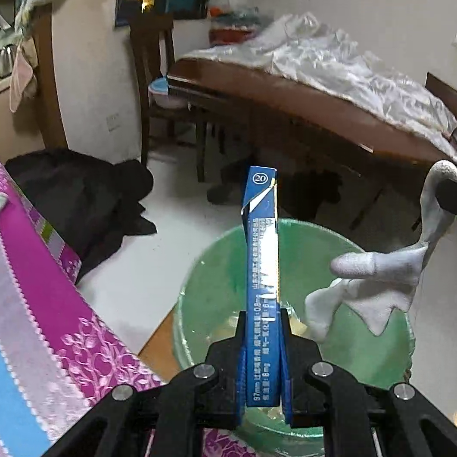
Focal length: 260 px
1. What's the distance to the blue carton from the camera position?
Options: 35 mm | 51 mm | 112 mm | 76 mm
112 mm
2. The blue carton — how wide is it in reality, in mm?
12 mm
